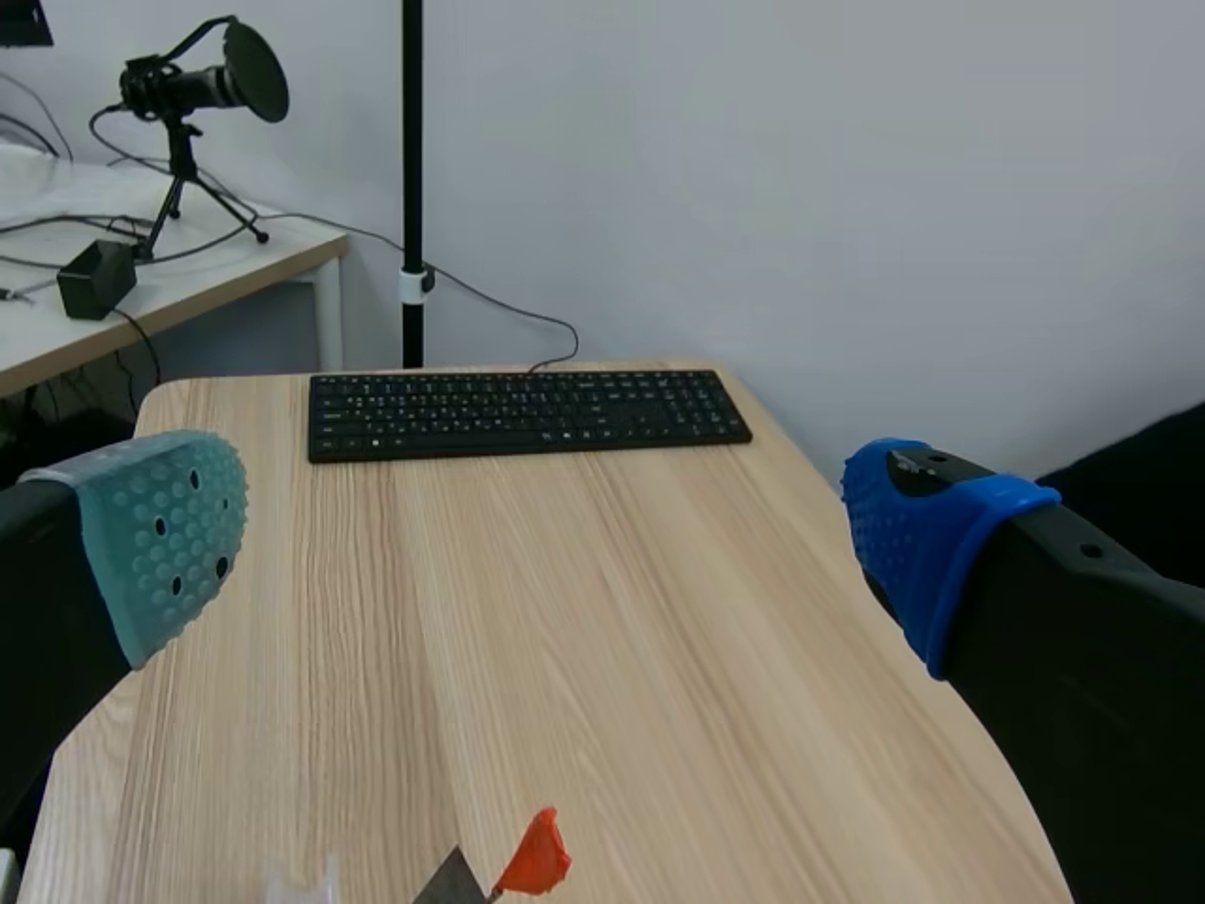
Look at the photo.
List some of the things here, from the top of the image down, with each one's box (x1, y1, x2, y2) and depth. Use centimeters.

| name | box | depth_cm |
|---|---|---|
| black pole | [403, 0, 426, 369] | 77.6 |
| black microphone | [119, 17, 290, 122] | 78.7 |
| black tripod | [136, 117, 269, 262] | 86.1 |
| black box | [56, 241, 137, 320] | 71.8 |
| black keyboard | [309, 371, 751, 463] | 65.1 |

